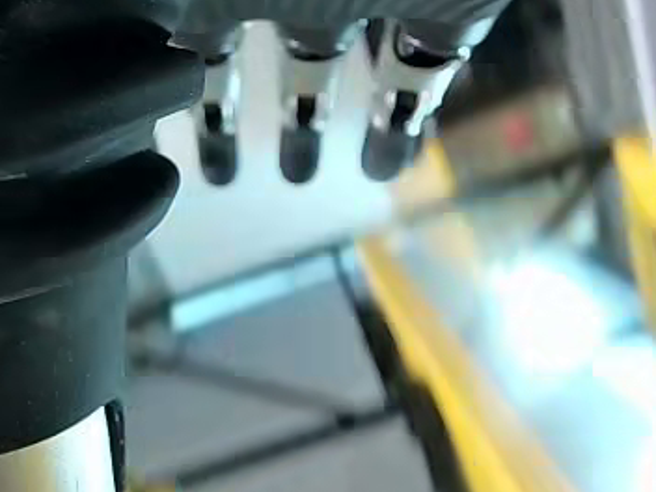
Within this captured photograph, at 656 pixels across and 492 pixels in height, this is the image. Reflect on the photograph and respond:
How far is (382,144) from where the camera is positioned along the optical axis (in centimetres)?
20.1

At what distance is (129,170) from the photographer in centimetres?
7.1

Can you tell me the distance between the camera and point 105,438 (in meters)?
0.089

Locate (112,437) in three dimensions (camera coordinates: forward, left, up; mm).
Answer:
(92, 37, -33)

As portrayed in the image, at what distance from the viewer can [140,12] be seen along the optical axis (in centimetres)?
6.2

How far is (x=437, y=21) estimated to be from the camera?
0.131m

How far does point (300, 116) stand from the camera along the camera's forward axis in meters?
0.186

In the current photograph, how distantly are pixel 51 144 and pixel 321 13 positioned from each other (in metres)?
0.066

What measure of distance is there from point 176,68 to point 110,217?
0.066 ft

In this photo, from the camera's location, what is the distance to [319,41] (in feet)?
0.506

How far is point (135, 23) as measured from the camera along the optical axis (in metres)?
0.062

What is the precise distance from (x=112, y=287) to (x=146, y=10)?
0.038 metres

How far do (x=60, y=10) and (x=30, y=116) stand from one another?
11mm

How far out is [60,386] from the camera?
0.077 m

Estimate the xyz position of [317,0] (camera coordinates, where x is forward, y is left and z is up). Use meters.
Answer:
(0.102, 0.002, 0.044)

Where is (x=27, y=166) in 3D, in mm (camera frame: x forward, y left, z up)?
(55, 32, 8)
